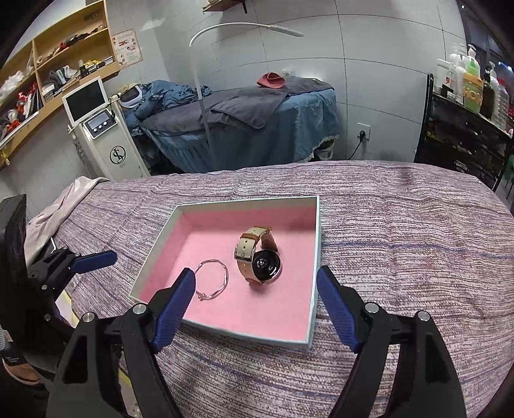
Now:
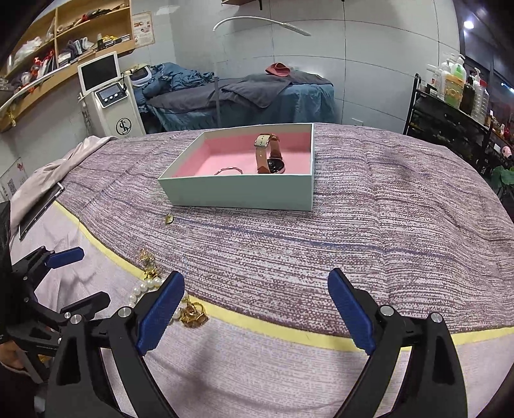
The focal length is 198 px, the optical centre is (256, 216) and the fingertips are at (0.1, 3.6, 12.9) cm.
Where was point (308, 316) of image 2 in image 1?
out of view
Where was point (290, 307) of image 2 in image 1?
out of view
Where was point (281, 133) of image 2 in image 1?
[276, 208]
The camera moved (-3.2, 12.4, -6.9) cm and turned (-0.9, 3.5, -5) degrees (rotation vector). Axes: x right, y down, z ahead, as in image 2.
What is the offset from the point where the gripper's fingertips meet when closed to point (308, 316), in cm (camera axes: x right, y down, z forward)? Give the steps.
In image 1: out of view, so can't triangulate
Estimated depth: about 13.3 cm
Right of the camera: about 3.9 cm
Down from the camera: about 7.6 cm
Offset = (right, down, depth) - fingertips = (3.9, 7.6, 13.3) - (0.1, 3.6, 12.9) = (3.8, 4.0, 0.4) cm
Would the fingertips close on that exact spot? no
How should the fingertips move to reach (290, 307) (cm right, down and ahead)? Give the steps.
In image 1: out of view, so can't triangulate
Estimated depth: about 14.1 cm
Right of the camera: about 2.6 cm
Down from the camera: about 7.1 cm
Offset = (right, down, depth) - fingertips = (2.6, 7.1, 14.1) - (0.1, 3.6, 12.9) = (2.5, 3.5, 1.2) cm
Would the fingertips close on that exact spot? no
